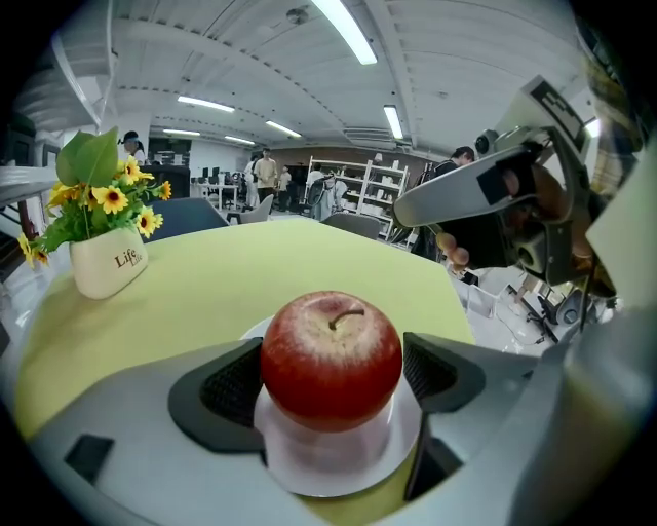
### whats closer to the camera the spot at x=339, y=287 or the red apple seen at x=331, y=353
the red apple seen at x=331, y=353

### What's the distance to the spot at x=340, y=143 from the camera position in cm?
approximately 406 cm

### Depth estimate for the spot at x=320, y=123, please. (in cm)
approximately 341 cm

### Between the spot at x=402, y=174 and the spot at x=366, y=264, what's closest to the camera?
the spot at x=366, y=264

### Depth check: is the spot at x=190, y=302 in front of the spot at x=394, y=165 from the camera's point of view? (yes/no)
yes

